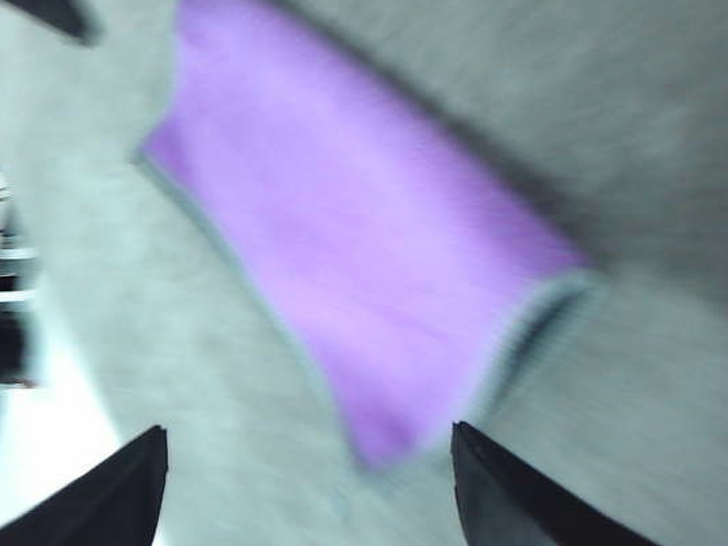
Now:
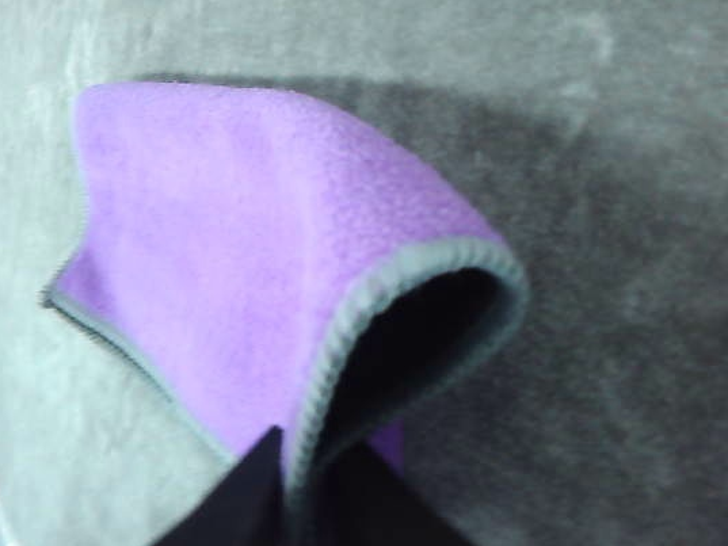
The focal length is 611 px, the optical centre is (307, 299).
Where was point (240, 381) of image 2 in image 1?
[308, 279]
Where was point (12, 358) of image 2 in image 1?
[67, 167]
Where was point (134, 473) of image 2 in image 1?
[199, 305]
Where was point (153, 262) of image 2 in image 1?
[242, 159]
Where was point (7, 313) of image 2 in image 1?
[61, 122]
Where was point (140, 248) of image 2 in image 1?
[229, 142]
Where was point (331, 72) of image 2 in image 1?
[425, 78]
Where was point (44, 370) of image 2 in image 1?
[106, 192]
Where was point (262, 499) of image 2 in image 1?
on the gripper
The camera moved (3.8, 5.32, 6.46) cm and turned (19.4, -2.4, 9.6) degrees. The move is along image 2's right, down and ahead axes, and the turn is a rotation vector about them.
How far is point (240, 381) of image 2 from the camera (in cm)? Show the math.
Match in image 1: (308, 279)
Lens distortion: small
Without the rotation = (308, 279) rotated by (-19.4, 2.4, -9.6) degrees = (349, 489)
Disparity in x = 349 - 240 = 109 px
Pixels from centre = 349 - 307 = 42 px
Depth = (focal length * move right - pixels from centre * move ahead) / disparity = (611 * 3.8 - 42 * 6.46) / 109 = (2321.8 - 271.32) / 109 = 2050.48 / 109 = 18.8 cm
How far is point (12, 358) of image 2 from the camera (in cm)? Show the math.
Match in image 1: (67, 167)
Lens distortion: small
Without the rotation = (67, 167) rotated by (-19.4, 2.4, -9.6) degrees = (96, 415)
Disparity in x = 96 - 12 = 84 px
Pixels from centre = 96 - 307 = -211 px
Depth = (focal length * move right - pixels from centre * move ahead) / disparity = (611 * 3.8 - (-211) * 6.46) / 84 = (2321.8 - (-1363.06)) / 84 = 3684.86 / 84 = 43.9 cm
